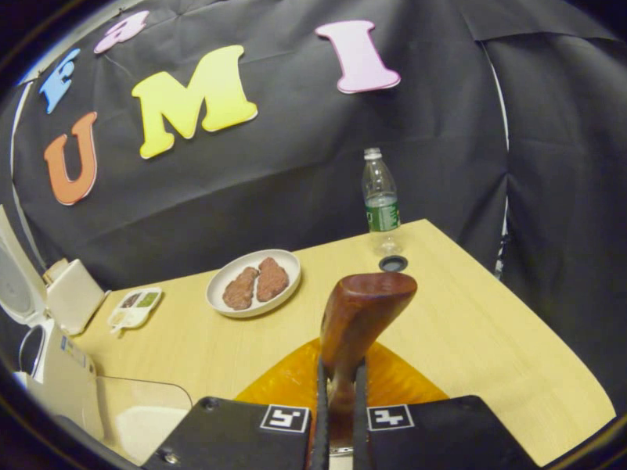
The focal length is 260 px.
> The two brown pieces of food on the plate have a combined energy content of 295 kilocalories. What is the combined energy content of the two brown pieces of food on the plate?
Their combined energy content is 295 kilocalories.
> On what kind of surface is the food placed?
The food is on a table with a light wood-coloured top.
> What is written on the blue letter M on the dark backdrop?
The letter M is yellow, and nothing is written on it.
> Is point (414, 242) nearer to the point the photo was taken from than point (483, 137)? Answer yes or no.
Yes
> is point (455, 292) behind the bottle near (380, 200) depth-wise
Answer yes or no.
No
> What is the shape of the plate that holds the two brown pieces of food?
Round
